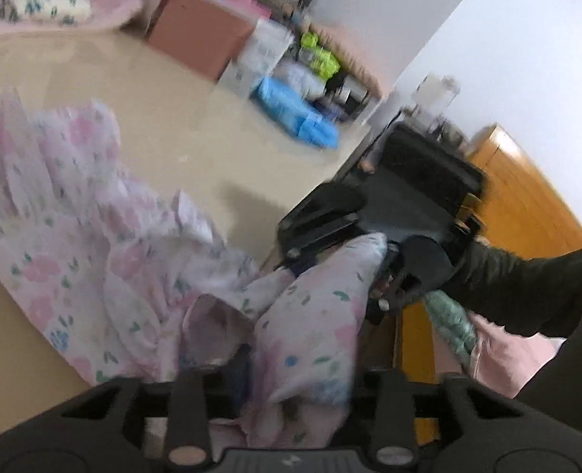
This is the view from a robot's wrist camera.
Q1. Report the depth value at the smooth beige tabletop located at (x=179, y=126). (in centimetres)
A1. 36.9

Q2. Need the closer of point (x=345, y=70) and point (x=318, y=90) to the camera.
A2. point (x=318, y=90)

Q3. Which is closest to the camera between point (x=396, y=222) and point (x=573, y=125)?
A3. point (x=396, y=222)

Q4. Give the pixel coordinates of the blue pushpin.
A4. Not in frame.

